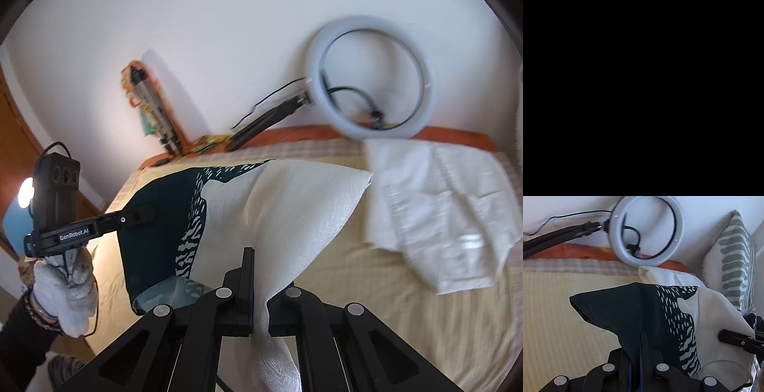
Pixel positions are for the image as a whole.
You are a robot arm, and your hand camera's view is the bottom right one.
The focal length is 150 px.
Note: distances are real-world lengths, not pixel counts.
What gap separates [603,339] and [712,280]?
2.183 ft

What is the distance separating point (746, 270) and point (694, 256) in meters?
0.348

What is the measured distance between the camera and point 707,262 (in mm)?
754

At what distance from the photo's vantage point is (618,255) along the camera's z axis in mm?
414

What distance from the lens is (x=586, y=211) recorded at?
32.8 centimetres

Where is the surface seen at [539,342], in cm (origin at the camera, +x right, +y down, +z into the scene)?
(-15.6, 7.3, 18.7)

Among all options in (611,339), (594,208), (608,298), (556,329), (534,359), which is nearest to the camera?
(608,298)

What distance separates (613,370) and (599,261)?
1.171ft

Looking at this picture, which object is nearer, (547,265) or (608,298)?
(608,298)

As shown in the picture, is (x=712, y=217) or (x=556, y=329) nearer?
(x=556, y=329)

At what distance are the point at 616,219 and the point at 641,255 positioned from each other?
0.193 m

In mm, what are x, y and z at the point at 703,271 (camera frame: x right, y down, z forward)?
(317, -121, 773)

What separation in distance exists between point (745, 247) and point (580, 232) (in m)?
0.814

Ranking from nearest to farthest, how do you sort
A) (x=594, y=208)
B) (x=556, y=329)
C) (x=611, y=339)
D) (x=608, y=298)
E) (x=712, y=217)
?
(x=608, y=298) < (x=556, y=329) < (x=611, y=339) < (x=594, y=208) < (x=712, y=217)

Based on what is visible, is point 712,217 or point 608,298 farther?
point 712,217

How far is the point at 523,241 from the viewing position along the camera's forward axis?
285 millimetres

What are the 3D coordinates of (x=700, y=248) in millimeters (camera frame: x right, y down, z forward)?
(291, -234, 732)

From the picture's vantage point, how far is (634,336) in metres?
0.110

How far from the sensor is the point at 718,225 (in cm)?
63.7

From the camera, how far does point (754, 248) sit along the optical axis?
93.8 cm

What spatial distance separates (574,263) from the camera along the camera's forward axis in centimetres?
33.8

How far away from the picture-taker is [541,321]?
210 millimetres

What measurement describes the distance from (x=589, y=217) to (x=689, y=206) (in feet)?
1.153
